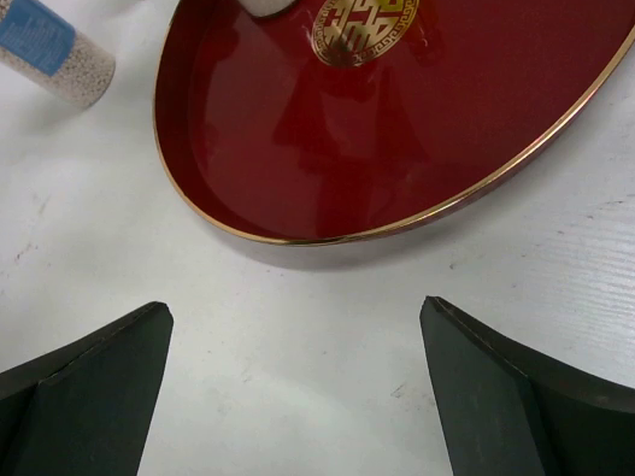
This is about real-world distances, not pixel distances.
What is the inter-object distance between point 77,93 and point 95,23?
0.108 meters

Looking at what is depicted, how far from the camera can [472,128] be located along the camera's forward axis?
0.734 ft

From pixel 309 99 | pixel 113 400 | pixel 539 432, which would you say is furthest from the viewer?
pixel 309 99

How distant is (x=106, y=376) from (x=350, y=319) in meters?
0.144

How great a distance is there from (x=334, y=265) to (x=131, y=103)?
254 millimetres

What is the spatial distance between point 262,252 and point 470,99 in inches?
5.36

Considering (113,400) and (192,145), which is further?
(192,145)

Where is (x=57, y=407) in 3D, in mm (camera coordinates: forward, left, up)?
(81, 46, -30)

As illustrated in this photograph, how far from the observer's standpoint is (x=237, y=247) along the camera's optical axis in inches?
11.11

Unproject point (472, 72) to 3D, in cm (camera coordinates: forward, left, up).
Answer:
(23.4, -7.6, 8.1)

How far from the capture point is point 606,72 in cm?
17.8

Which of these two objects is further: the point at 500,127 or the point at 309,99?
the point at 309,99

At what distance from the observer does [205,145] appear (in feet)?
1.052

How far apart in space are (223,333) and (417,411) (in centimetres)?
11.9

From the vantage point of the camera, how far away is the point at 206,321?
277 mm

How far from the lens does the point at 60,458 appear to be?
0.082 m

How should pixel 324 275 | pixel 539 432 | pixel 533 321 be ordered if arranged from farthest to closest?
pixel 324 275 → pixel 533 321 → pixel 539 432

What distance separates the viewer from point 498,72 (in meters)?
0.227

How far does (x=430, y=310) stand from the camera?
139 millimetres

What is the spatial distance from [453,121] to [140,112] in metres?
0.262

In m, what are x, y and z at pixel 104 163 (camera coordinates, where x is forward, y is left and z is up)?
(0.387, 0.175, 0.061)

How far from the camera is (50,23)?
1.232 feet
